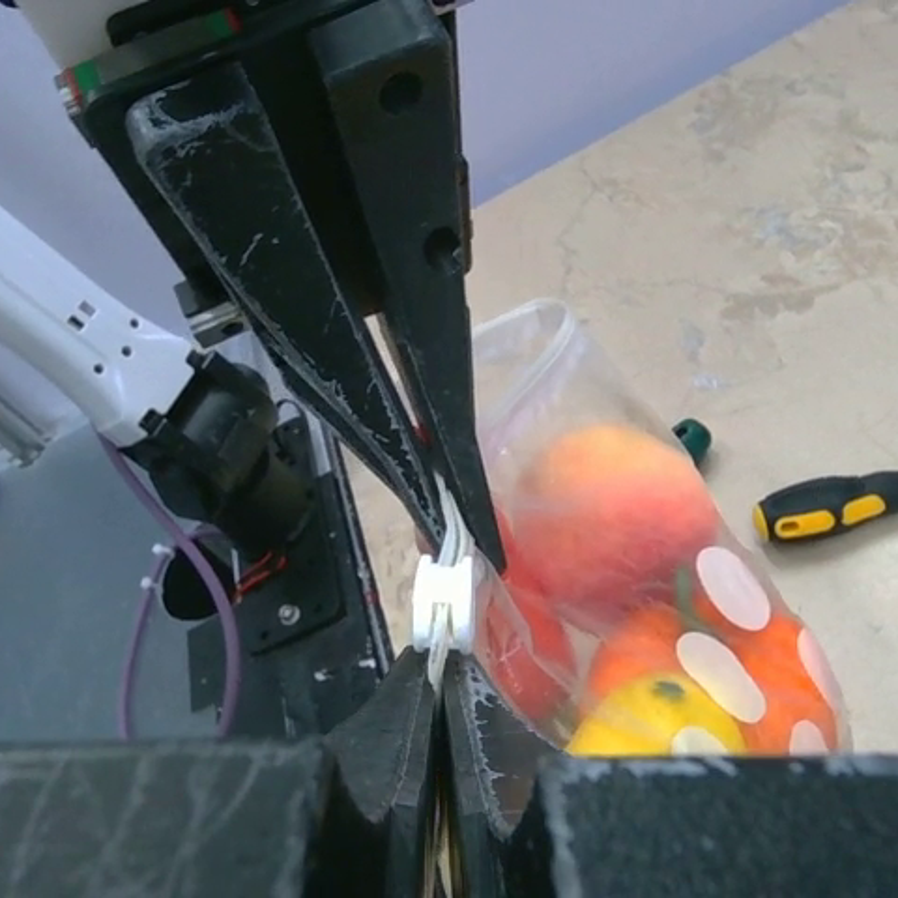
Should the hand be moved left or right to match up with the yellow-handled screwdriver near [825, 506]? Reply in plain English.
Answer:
Right, judging by the image.
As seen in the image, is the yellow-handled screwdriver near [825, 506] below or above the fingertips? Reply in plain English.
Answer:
In the image, the yellow-handled screwdriver near [825, 506] is above the fingertips.
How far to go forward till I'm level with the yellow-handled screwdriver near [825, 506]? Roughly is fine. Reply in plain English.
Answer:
20 centimeters along the approach axis.
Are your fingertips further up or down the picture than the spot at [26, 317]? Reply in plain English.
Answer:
The fingertips are further down in the picture.
